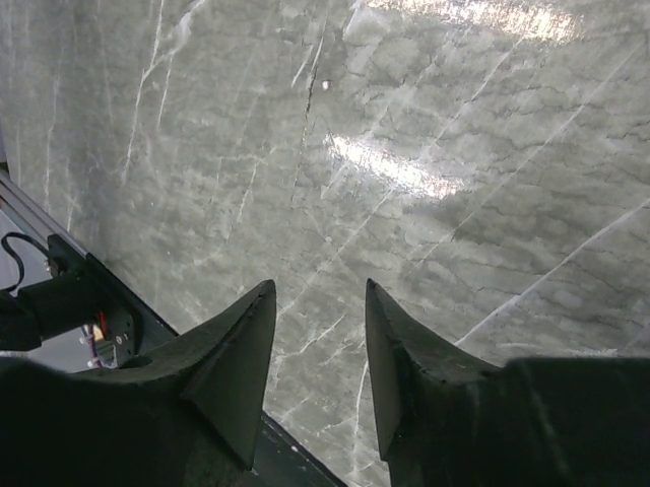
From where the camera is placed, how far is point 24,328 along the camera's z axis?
388 millimetres

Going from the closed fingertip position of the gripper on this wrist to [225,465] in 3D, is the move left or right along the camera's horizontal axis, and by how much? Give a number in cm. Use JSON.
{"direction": "left", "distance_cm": 1.7}

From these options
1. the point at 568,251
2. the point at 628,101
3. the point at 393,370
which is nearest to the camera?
the point at 393,370

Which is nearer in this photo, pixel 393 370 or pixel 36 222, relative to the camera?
pixel 393 370

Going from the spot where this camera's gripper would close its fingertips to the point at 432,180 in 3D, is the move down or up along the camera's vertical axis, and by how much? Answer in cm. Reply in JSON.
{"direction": "up", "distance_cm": 4.7}

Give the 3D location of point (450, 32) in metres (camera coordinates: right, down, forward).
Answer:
(0.048, -0.086, 0.164)

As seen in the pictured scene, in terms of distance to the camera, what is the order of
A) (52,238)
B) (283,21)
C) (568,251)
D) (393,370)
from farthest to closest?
(52,238)
(283,21)
(568,251)
(393,370)

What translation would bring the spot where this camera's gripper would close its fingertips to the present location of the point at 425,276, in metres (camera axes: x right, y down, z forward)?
(0.052, -0.001, 0.052)

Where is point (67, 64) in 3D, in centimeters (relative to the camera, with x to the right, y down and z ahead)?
(-24.6, -16.4, 36.6)

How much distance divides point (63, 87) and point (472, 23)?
39.4 centimetres

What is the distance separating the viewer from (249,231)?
0.274 m

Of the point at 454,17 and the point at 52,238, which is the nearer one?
the point at 454,17

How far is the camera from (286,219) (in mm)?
249

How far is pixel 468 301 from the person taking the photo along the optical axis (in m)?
0.191

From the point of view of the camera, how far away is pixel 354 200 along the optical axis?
0.214 m

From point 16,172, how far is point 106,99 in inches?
11.86

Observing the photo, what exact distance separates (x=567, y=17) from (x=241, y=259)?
229mm

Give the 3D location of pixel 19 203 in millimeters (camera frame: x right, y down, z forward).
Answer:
(-439, -53, 553)

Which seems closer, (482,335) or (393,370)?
(393,370)

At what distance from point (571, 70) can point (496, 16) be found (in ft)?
0.116

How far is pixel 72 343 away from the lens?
564mm

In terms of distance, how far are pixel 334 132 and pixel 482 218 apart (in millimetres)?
88

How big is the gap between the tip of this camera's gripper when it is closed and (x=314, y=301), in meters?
0.107

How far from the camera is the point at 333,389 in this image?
10.46 inches

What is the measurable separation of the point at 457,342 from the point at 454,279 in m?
0.034

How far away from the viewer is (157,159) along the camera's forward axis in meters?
0.318

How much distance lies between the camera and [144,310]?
40.4 centimetres
